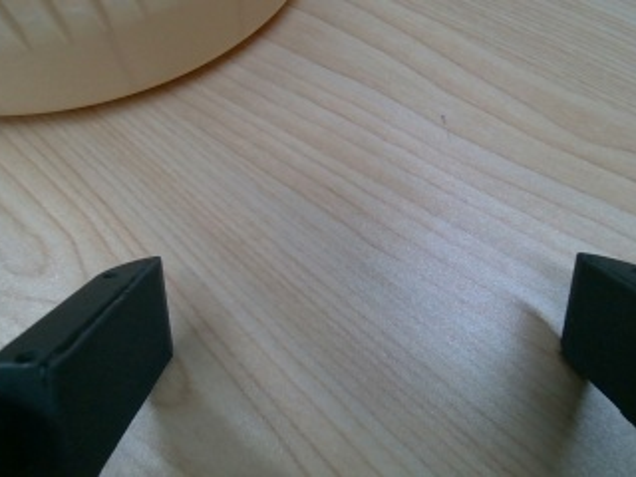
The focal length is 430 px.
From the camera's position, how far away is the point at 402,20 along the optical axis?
15.1cm

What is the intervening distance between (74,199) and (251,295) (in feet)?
0.189

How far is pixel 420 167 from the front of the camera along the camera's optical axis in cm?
12.1

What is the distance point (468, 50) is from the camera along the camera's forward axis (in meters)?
0.143

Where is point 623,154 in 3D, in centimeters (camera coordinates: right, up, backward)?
(8.8, 2.4, -12.2)

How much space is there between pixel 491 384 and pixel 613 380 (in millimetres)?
26

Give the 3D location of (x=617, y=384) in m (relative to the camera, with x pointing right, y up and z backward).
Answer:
(0.051, -0.025, -0.072)

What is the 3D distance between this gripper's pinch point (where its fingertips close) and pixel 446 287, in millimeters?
22

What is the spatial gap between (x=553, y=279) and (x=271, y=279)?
0.069 metres

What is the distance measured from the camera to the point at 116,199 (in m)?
0.119

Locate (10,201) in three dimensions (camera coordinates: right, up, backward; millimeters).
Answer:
(-84, 10, -119)

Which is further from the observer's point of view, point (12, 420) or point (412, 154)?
point (412, 154)

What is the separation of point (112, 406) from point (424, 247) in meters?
0.077

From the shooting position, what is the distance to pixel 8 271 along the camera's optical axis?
10.9 centimetres

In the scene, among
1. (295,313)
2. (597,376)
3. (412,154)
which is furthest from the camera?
(412,154)

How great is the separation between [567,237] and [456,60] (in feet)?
0.225

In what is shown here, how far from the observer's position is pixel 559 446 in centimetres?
8.8

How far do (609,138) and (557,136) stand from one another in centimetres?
1.5

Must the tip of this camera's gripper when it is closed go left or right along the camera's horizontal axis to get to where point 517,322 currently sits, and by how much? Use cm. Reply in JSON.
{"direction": "right", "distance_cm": 3.6}

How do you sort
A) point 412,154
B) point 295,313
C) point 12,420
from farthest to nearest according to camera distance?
point 412,154 → point 295,313 → point 12,420

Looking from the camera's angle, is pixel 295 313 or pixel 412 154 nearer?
pixel 295 313

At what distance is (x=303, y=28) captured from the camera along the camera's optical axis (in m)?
0.150

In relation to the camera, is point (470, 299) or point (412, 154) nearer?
point (470, 299)

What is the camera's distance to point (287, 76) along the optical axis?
13.9 centimetres

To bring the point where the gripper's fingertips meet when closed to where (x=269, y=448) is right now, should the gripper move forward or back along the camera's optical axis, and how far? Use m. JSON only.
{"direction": "back", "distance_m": 0.023}

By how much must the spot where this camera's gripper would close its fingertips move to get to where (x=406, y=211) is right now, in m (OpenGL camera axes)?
(0.012, 0.014, -0.002)

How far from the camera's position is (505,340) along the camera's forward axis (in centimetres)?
9.8
